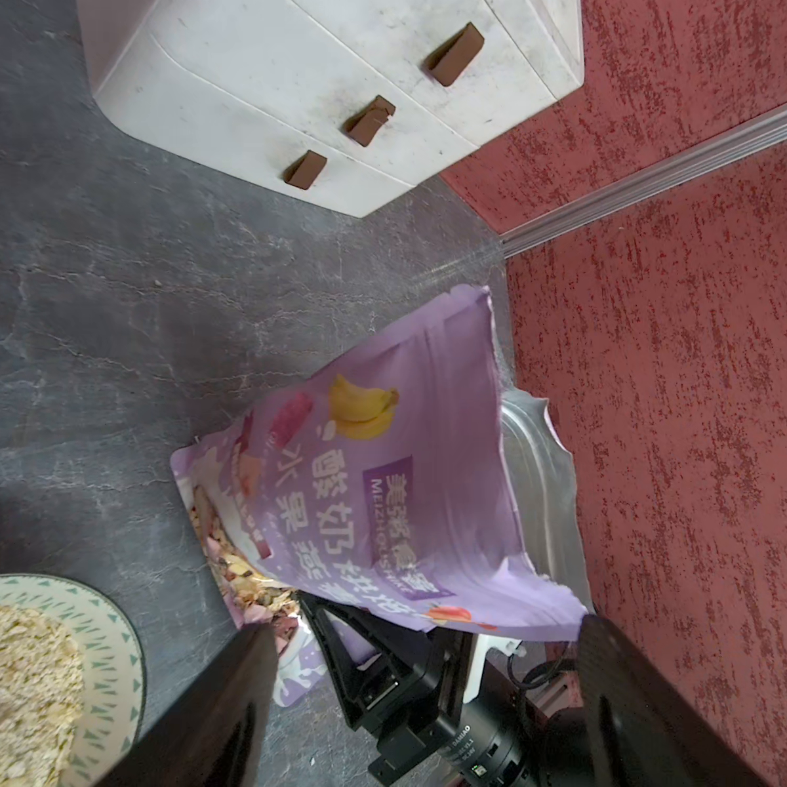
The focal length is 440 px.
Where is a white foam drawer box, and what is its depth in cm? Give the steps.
Position in the image: (328, 100)
Endpoints: (100, 108), (544, 108)
Apparent span = 544 - 100 = 444 px
Real span ≈ 32.8 cm
Distance = focal length · real span / apparent span = 440 · 32.8 / 444 = 32.5 cm
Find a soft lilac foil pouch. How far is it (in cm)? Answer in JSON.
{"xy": [355, 482], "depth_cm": 15.8}
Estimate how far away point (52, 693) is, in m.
0.195
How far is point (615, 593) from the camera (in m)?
0.688
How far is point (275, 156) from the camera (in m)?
0.358
